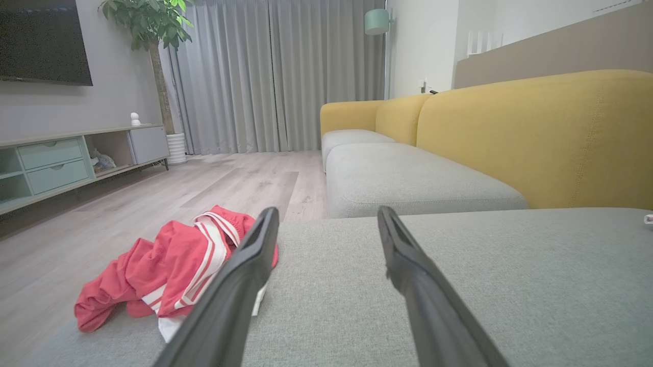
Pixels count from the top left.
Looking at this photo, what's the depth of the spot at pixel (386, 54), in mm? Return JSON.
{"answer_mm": 3408}
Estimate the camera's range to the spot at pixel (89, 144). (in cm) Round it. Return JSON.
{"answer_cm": 208}
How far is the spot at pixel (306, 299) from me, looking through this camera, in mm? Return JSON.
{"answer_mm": 275}
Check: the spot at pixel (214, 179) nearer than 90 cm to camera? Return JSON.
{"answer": false}
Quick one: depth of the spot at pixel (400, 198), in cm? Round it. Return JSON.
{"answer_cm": 70}
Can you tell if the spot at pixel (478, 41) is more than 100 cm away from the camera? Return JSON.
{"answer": true}
